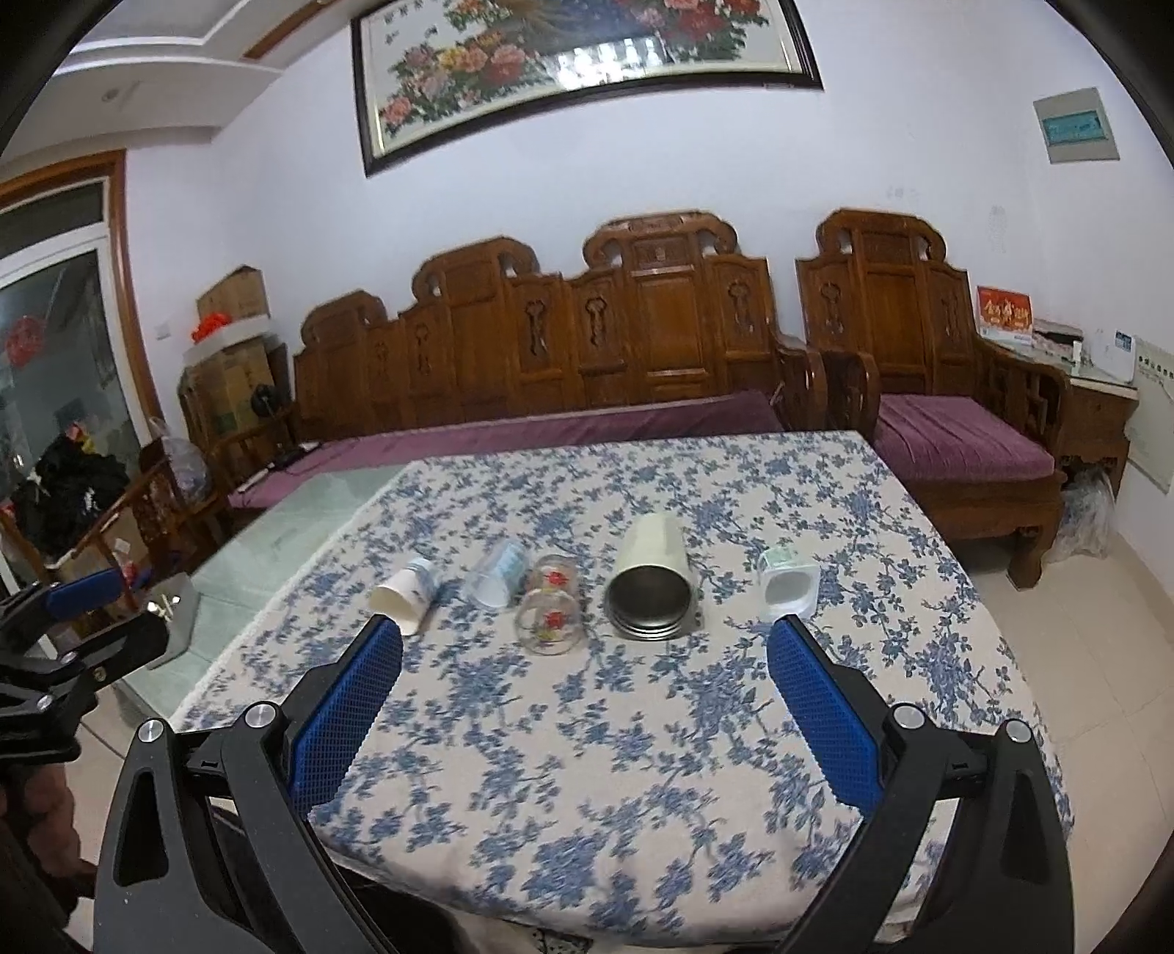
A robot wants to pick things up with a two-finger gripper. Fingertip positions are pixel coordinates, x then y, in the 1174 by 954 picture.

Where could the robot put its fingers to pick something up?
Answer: [[517, 598], [594, 593]]

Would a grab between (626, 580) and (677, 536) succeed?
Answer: No

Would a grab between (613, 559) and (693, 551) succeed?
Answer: Yes

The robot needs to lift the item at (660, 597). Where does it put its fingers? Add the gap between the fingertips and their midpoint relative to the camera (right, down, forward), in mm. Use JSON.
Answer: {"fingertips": [[610, 563], [694, 555]], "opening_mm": 89, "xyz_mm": [71, 67, 468]}

